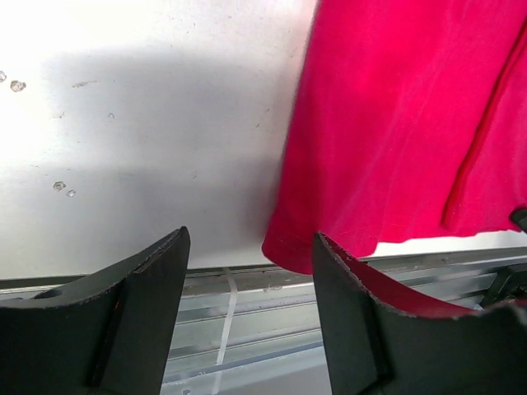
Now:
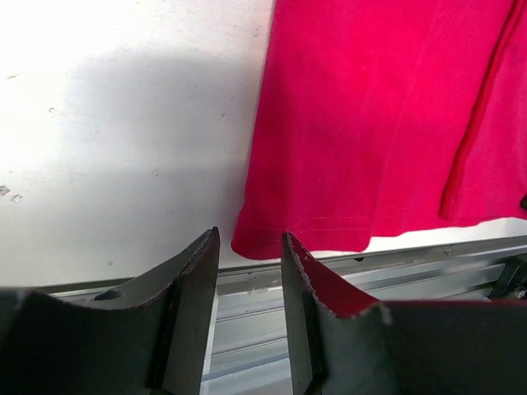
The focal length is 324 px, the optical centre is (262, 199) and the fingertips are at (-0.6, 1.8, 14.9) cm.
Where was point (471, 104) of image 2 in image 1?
[476, 124]
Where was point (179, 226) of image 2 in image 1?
[210, 227]
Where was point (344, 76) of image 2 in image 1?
[367, 96]
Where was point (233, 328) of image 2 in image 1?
[247, 322]
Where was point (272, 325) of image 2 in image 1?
[282, 321]
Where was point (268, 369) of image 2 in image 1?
[276, 363]
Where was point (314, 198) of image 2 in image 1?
[333, 205]
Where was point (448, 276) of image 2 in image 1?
[444, 283]
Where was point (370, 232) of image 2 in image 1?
[377, 238]
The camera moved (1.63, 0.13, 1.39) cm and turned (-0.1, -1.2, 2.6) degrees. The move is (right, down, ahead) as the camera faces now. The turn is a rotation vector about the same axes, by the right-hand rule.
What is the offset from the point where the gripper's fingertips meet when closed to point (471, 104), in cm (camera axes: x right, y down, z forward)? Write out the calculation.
Same point in image 1: (476, 124)
Lens distortion: small
Corrected for the turn = (476, 124) rotated by (0.1, 1.2, -2.6) degrees = (482, 112)
Parallax in x = 482 − 471 = 11 px
Pixels from centre = 482 − 262 = 220 px
Depth = (focal length × move right − pixels from centre × move ahead) ÷ parallax = (324 × 1.63 − 220 × 1.39) ÷ 11 = (528.12 − 305.8) ÷ 11 = 222.32 ÷ 11 = 20.2 cm
Right of the camera ≈ 13.3 cm
Down from the camera ≈ -6.1 cm
From the fingertips = (right, down, depth) − fingertips = (13.3, -6.1, 20.2) − (-0.6, 1.8, 14.9) = (13.9, -7.9, 5.3) cm
Would closing now pinch that exact spot? no
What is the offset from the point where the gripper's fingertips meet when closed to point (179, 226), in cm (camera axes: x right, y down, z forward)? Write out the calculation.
Same point in image 1: (210, 227)
Lens distortion: small
Corrected for the turn = (210, 227) rotated by (0.1, 1.2, -2.6) degrees = (218, 229)
Parallax in x = 218 − 179 = 39 px
Pixels from centre = 218 − 262 = -44 px
Depth = (focal length × move right − pixels from centre × move ahead) ÷ parallax = (324 × 1.63 − (-44) × 1.39) ÷ 39 = (528.12 − (-61.16)) ÷ 39 = 589.28 ÷ 39 = 15.1 cm
Right of the camera = (x − centre x) × depth ÷ focal length = (179 − 262) × 15.1 ÷ 324 = -3.9 cm
Down from the camera = (y − centre y) × depth ÷ focal length = (226 − 199) × 15.1 ÷ 324 = 1.3 cm
From the fingertips = (right, down, depth) − fingertips = (-3.9, 1.3, 15.1) − (-0.6, 1.8, 14.9) = (-3.3, -0.5, 0.2) cm
Would closing now pinch that exact spot? maybe
